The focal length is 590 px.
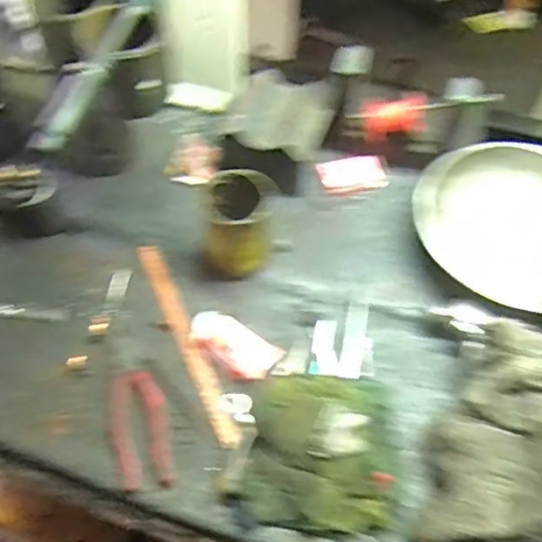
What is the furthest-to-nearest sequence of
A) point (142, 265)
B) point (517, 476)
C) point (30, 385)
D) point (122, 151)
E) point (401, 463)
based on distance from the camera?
point (122, 151)
point (142, 265)
point (30, 385)
point (401, 463)
point (517, 476)

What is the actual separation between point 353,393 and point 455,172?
1.049ft

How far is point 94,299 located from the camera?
0.696 m

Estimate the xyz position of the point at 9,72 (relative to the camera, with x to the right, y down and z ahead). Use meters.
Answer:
(-0.378, -0.286, 0.852)

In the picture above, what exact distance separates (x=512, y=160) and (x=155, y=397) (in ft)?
1.746

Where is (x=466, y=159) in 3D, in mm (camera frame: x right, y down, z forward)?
(247, -141, 757)

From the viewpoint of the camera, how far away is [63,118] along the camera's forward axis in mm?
519

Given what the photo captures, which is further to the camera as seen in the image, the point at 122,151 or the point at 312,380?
the point at 122,151

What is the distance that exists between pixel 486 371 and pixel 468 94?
1.090 ft

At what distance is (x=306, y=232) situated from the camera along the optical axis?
746mm

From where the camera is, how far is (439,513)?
52.4 centimetres

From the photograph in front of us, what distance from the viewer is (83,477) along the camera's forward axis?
1.907ft

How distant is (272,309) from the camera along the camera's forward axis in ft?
2.212

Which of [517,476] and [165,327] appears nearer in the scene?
[517,476]

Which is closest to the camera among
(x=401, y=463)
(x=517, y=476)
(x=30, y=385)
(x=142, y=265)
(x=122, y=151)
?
(x=517, y=476)

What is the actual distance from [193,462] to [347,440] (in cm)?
16.1

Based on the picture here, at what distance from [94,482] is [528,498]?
1.342 ft

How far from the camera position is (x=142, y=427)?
0.595 meters

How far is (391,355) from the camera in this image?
25.84 inches

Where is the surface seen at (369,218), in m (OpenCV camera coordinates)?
(0.126, -0.067, 0.761)

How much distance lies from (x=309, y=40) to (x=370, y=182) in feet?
2.913

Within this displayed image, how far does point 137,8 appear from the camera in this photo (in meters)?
0.606

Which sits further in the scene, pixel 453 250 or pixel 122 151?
pixel 122 151
